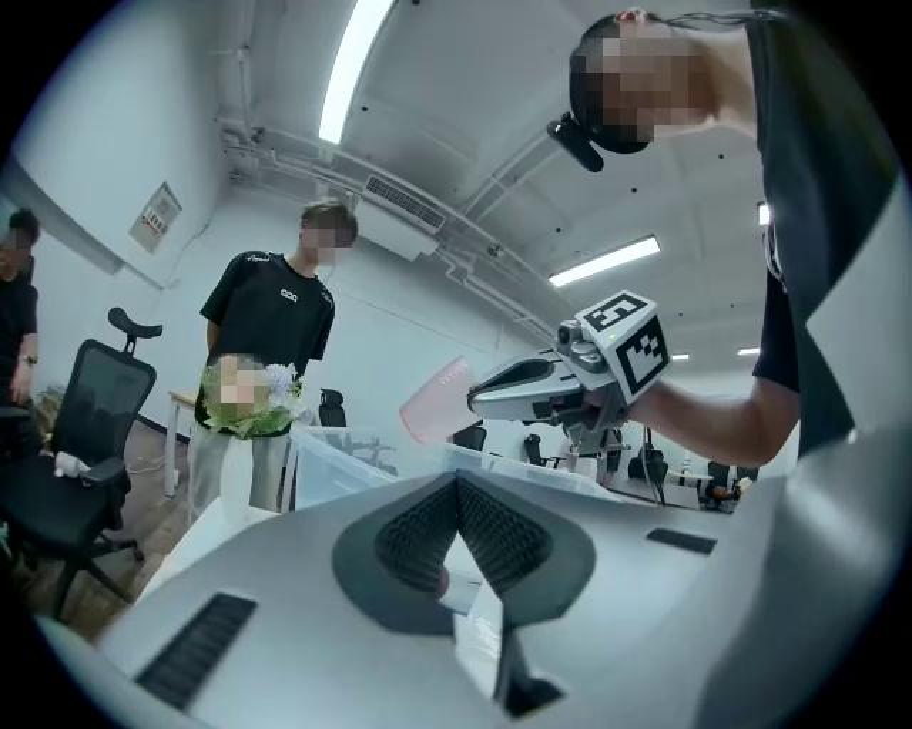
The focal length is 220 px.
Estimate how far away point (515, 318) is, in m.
3.361
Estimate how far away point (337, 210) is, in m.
0.661
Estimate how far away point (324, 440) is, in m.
0.409
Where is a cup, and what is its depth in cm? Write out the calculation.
Location: (436, 402)
Opposite edges: (428, 381), (457, 432)
Size in the image = √((457 − 428)² + (432 − 381)²) = 59 px
Physical size ≈ 6.4 cm
Depth = focal length × physical size ÷ size in the image = 220 × 6.4 ÷ 59 = 23.9 cm
